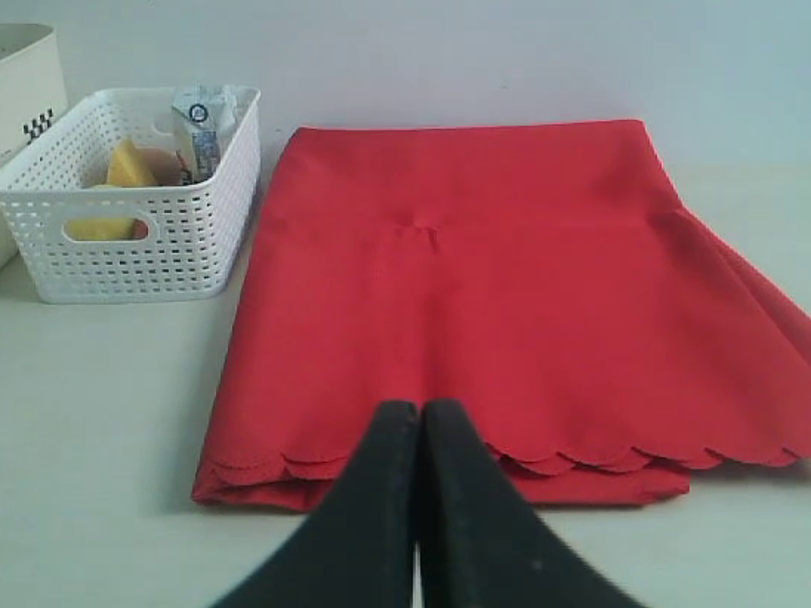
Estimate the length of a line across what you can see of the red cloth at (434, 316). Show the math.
Actual span: about 34.7 cm
Edge pixels: (235, 321), (800, 309)
Span in the image = sqrt((800 - 235)^2 + (321 - 309)^2) = 565 px
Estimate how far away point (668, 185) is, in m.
0.595
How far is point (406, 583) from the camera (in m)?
0.071
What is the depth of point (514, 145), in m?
0.645
